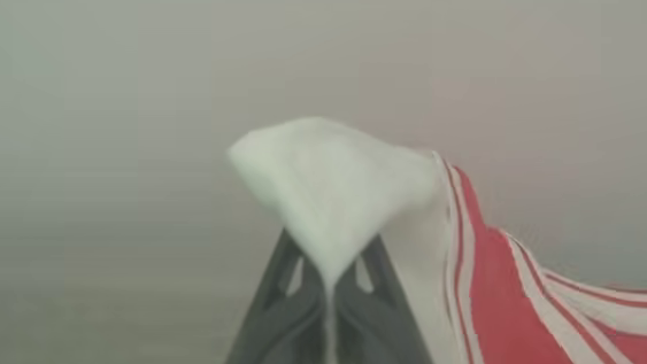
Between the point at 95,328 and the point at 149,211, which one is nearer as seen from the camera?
the point at 95,328

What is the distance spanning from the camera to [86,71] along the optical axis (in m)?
0.343

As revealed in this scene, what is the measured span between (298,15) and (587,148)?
214 millimetres

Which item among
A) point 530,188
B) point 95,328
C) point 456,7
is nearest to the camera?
point 95,328

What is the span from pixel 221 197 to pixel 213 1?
136 millimetres

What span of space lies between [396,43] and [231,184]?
0.146m

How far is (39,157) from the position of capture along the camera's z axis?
1.236 feet

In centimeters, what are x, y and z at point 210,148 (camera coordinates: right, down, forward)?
(-7.3, -2.2, 37.3)

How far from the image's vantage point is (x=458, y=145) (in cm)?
37.4

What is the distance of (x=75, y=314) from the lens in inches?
10.24

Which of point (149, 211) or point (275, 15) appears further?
point (149, 211)

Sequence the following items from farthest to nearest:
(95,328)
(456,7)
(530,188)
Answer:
(530,188) → (456,7) → (95,328)

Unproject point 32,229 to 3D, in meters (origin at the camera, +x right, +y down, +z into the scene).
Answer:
(-0.206, 0.034, 0.410)

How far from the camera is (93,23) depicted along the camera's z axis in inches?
12.86

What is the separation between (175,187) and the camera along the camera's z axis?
1.281 feet

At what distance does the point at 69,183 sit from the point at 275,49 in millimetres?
170

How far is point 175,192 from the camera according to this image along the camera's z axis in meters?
0.393

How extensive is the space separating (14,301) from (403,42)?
9.56 inches

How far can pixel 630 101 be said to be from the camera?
358mm

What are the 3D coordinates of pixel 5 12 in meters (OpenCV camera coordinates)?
(-0.177, -0.095, 0.322)

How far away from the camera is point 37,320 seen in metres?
0.253

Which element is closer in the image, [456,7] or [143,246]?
[456,7]

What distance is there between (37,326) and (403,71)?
0.236 metres
